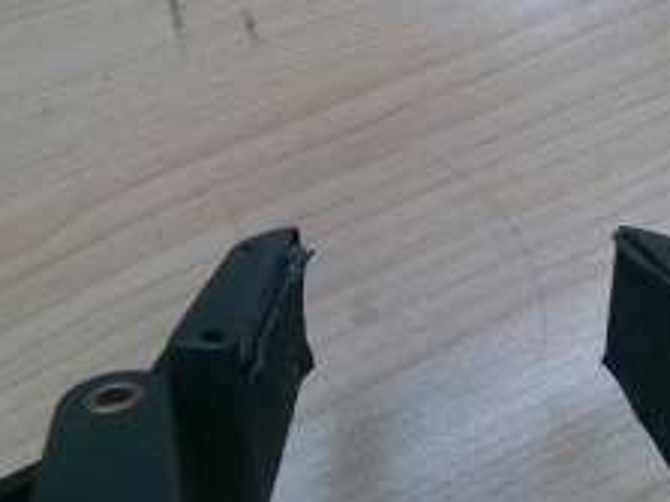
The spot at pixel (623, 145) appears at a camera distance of 16 cm.
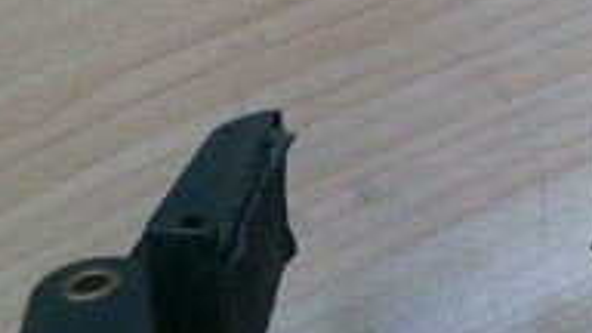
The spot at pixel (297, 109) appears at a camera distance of 17 cm.
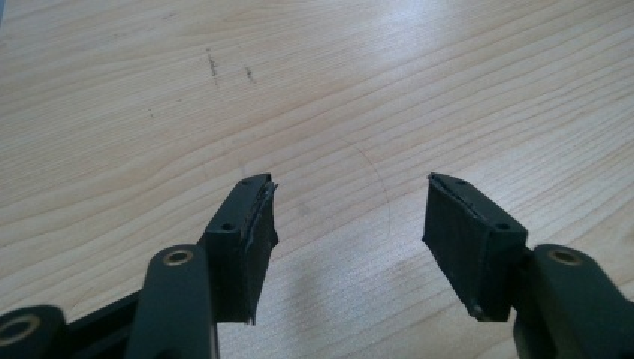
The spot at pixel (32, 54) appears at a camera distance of 24 cm.
